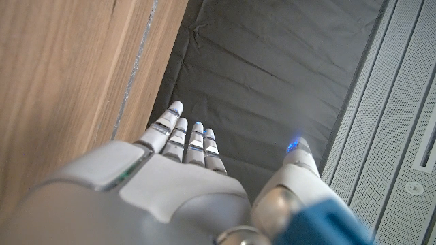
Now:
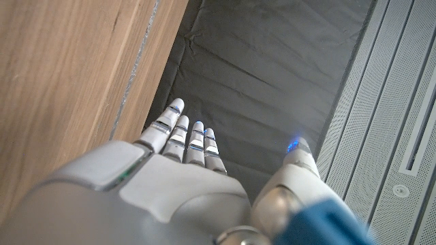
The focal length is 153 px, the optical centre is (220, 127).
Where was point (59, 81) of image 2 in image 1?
[48, 73]
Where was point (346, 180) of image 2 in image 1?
[354, 177]
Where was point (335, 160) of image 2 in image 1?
[343, 156]
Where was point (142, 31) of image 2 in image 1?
[145, 18]
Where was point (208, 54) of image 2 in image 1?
[213, 47]
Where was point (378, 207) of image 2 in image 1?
[389, 204]
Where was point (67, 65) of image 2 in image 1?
[56, 53]
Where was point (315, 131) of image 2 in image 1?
[326, 126]
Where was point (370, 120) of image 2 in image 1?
[380, 115]
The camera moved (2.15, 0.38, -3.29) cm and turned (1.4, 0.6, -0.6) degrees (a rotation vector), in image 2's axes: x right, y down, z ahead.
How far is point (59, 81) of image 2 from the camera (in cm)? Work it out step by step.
Match in image 1: (48, 73)
Lens distortion: small
Corrected for the turn = (48, 73) rotated by (-1.4, -0.6, 0.6) degrees = (46, 75)
Shift in x = 46 - 59 = -13 px
Pixels from centre = 46 - 220 = -174 px
Depth = (focal length × move right - pixels from centre × move ahead) / shift = (153 × 2.15 - (-174) × (-3.29)) / (-13) = (328.95 - 572.46) / (-13) = -243.51 / (-13) = 18.7 cm
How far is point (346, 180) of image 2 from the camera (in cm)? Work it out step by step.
Match in image 1: (354, 177)
Lens distortion: small, but non-square pixels can throw off triangulation
Estimated depth ≈ 126.8 cm
